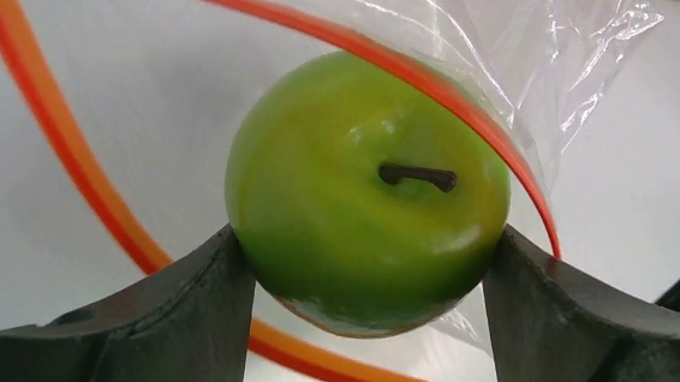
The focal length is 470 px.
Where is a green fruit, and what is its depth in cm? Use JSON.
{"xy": [359, 252], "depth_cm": 10.2}
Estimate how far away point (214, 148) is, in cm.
18.7
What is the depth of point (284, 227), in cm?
10.4
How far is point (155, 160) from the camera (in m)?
0.177
